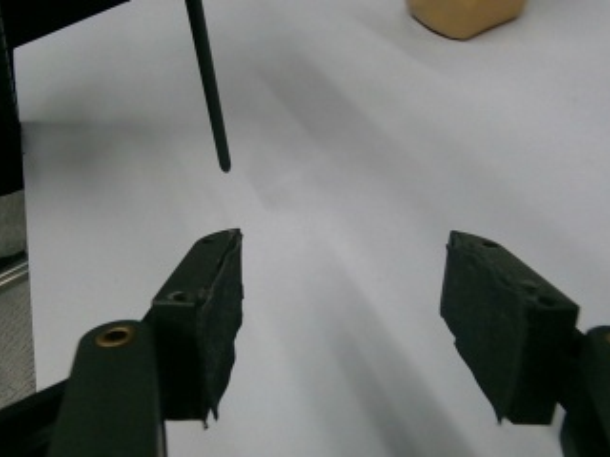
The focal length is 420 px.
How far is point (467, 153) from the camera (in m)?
0.213
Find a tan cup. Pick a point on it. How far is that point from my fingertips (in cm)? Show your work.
Where the fingertips would meet: pixel (335, 252), depth ≈ 11.2 cm
Tan cup: pixel (469, 19), depth ≈ 26.2 cm
Forward = object depth - fingertip depth = 26.2 - 11.2 = 15.0 cm
Right of the fingertips ≈ 9.8 cm
Down from the fingertips ≈ -13.9 cm
Total distance = sqrt(forward^2 + right^2 + down^2) = sqrt(15.0^2 + 9.8^2 + (-13.9)^2) = 22.7 cm
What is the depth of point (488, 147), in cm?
21.2
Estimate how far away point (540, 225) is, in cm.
17.9
